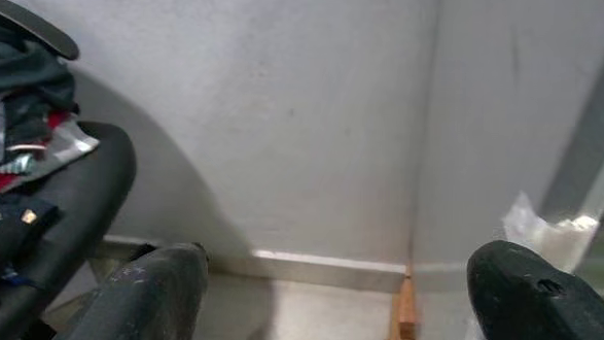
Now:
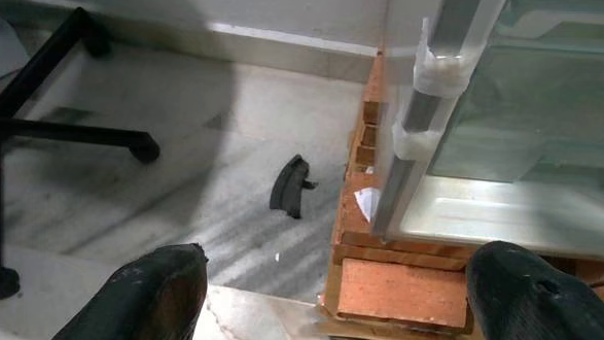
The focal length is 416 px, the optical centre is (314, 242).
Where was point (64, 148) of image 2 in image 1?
out of view
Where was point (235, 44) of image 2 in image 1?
[275, 266]
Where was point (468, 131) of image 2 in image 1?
out of view
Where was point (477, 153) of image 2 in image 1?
out of view
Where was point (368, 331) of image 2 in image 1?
out of view
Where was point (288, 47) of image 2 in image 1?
[322, 268]
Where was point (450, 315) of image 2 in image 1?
out of view
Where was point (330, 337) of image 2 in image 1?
out of view
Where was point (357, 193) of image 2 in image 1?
out of view
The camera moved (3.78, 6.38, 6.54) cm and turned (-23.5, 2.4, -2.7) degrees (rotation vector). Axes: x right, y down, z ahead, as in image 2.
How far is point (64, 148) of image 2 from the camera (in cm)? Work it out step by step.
Same point in image 1: out of view, so can't triangulate
Depth ~ 85.4 cm
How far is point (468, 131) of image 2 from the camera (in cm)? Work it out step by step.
Same point in image 1: out of view, so can't triangulate
Depth ~ 42.9 cm
